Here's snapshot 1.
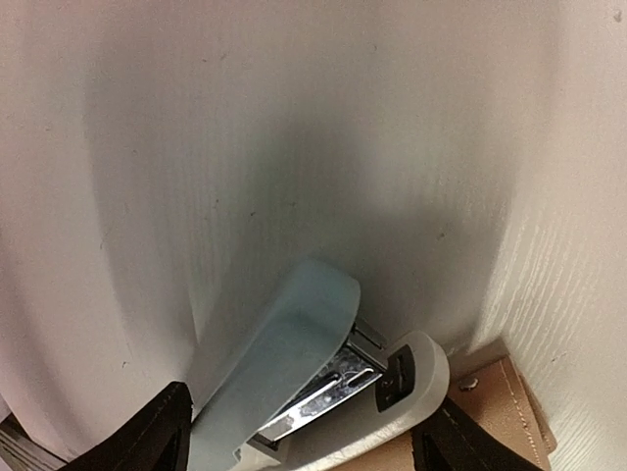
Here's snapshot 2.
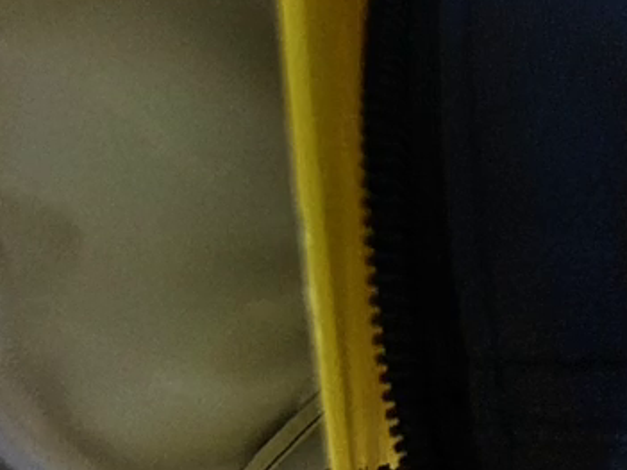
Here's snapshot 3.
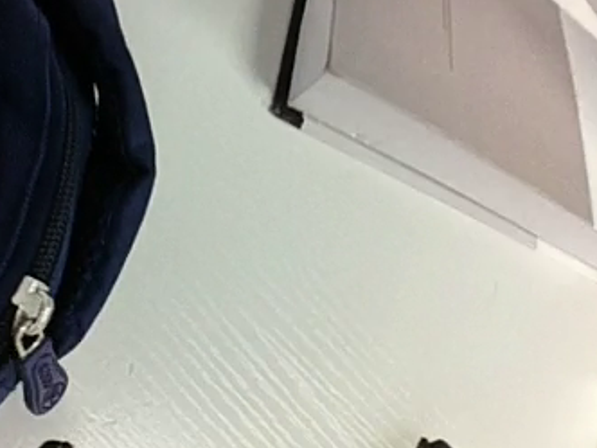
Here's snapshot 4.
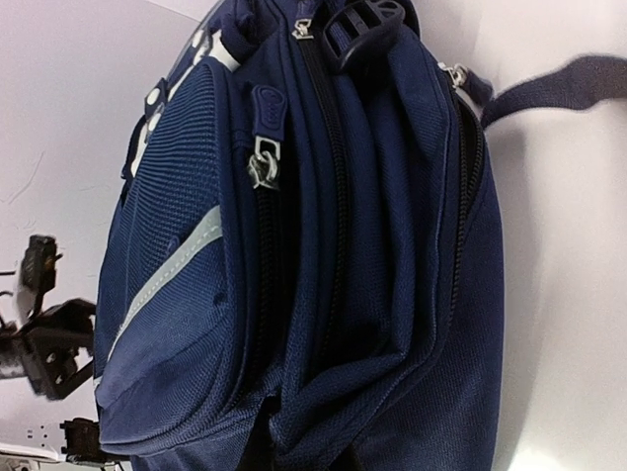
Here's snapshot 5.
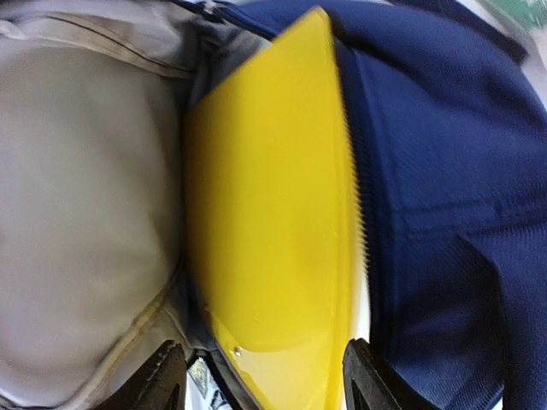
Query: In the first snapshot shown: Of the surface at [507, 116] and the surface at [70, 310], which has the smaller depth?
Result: The surface at [507, 116]
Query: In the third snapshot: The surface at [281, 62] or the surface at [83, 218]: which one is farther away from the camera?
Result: The surface at [281, 62]
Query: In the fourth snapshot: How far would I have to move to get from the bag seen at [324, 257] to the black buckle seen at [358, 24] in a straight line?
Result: 98 mm
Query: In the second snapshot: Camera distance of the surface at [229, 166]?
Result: 208 mm
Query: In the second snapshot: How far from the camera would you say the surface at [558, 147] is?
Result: 151 mm
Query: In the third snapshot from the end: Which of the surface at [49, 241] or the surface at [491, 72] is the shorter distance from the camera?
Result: The surface at [49, 241]
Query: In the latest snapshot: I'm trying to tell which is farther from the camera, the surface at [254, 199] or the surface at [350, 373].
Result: The surface at [254, 199]
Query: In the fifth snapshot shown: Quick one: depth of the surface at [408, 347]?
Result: 116 mm
